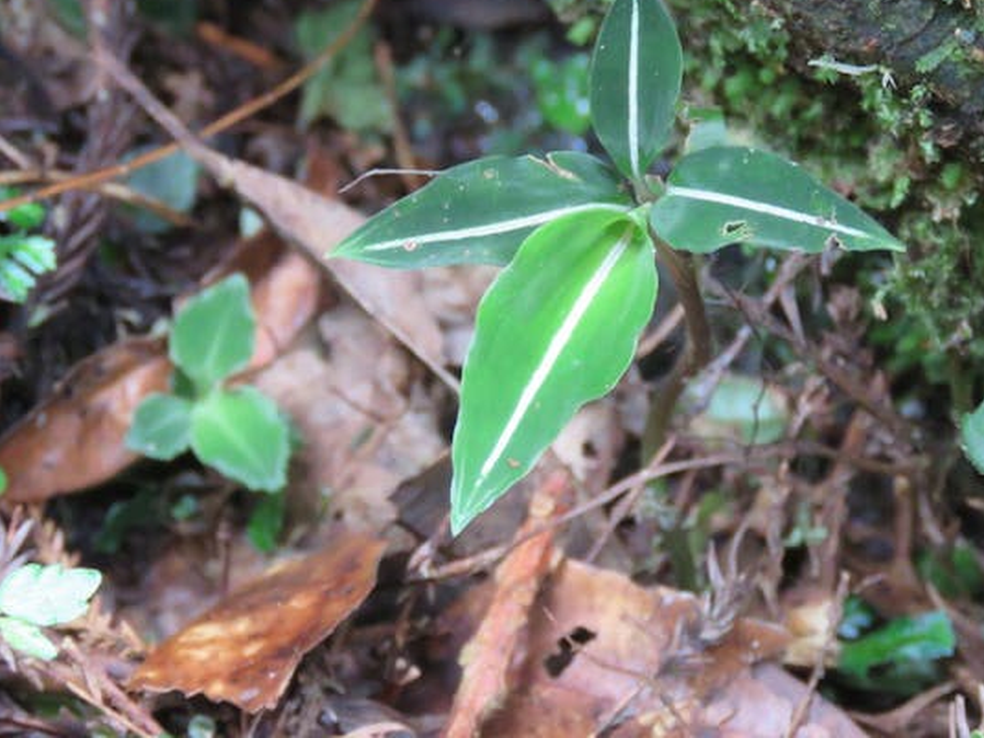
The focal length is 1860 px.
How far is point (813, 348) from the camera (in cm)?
27.7
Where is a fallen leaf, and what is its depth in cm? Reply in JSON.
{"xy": [320, 238], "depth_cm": 31.4}
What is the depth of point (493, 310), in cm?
22.4
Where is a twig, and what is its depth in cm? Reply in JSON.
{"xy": [576, 512], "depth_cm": 27.0}
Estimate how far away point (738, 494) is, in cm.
29.7
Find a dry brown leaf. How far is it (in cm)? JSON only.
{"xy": [133, 374], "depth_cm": 30.7}
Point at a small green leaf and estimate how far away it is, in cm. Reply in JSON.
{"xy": [549, 346], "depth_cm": 22.5}
